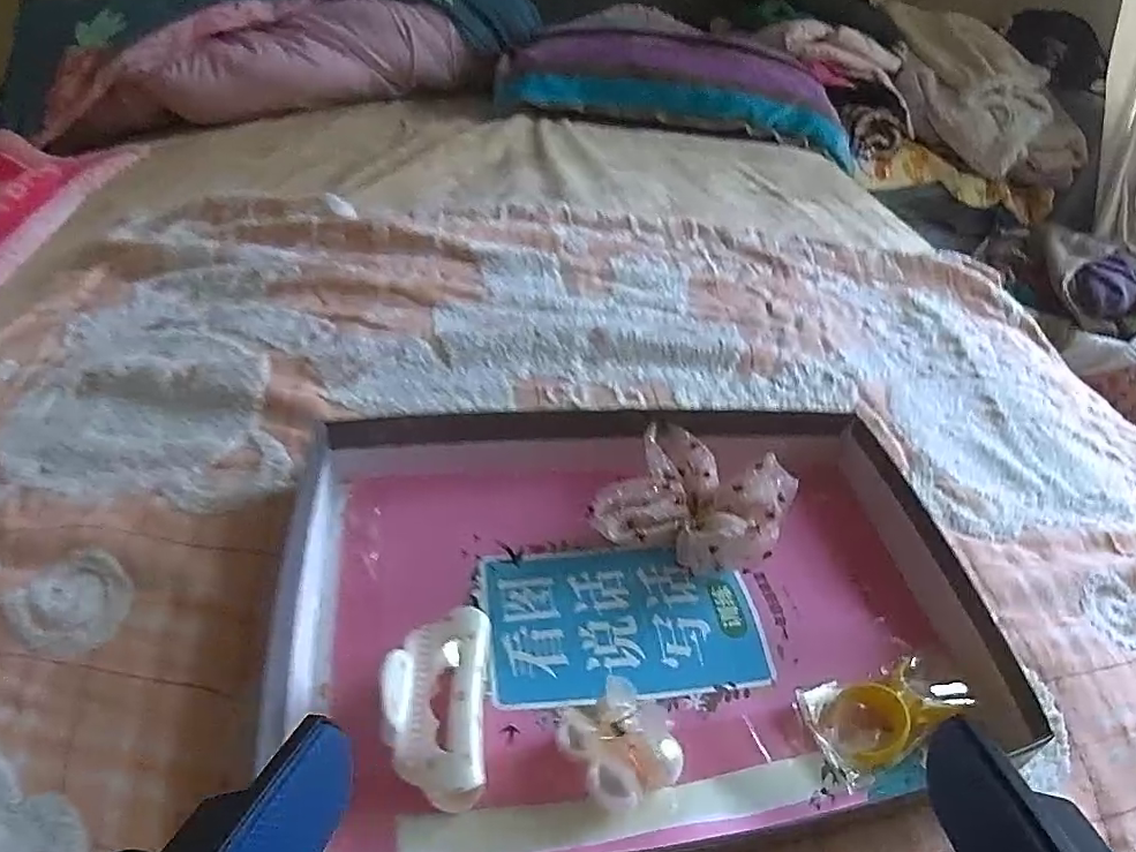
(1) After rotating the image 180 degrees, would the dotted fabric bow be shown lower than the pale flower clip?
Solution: Yes
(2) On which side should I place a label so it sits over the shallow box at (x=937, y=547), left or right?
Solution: Right
